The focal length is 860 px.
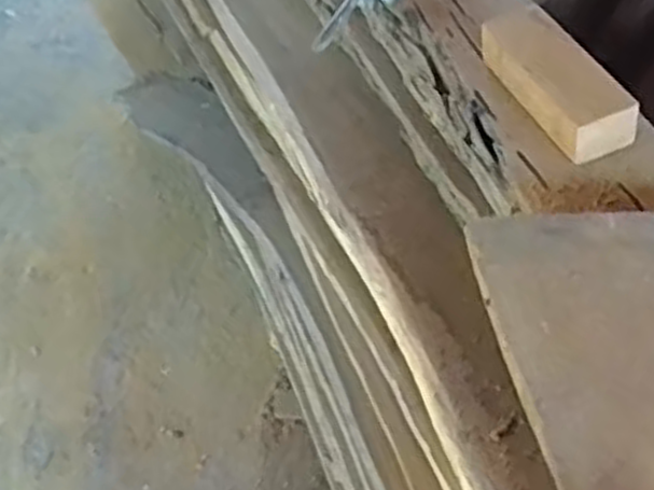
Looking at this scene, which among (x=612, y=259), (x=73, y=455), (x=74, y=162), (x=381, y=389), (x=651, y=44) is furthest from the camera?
(x=74, y=162)

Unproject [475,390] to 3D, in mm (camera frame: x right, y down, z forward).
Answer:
(117, 115, 679)

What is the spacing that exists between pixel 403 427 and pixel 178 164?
1.055 meters

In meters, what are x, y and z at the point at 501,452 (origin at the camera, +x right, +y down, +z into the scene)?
(0.130, 0.155, 0.640)

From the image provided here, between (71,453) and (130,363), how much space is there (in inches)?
7.45

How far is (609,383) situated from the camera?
50.1 centimetres

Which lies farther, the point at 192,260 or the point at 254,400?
the point at 192,260

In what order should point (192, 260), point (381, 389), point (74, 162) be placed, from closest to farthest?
point (381, 389) → point (192, 260) → point (74, 162)

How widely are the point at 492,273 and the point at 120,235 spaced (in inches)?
49.89

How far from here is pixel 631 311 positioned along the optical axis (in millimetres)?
533

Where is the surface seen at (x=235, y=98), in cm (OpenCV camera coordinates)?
(-12.9, -20.8, 123.6)

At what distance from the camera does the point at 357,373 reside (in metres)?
0.957

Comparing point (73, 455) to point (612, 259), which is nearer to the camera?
point (612, 259)

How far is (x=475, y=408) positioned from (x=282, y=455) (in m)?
0.790

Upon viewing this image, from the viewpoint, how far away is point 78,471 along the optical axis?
143.7 cm

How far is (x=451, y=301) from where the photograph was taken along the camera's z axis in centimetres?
73.5

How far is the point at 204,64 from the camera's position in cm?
132.8

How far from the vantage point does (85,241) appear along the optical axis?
5.725 ft

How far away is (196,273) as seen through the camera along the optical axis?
5.379ft

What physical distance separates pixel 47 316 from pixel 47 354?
8.0cm

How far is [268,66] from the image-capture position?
3.346 feet

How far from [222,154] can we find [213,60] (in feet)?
0.499

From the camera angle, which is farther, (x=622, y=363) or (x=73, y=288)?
(x=73, y=288)
